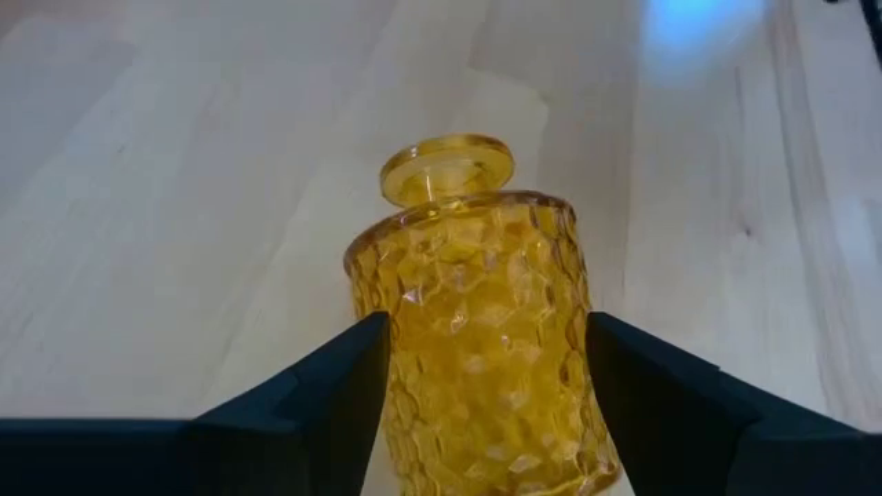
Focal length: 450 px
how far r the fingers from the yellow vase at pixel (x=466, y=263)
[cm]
approx. 1.8 cm

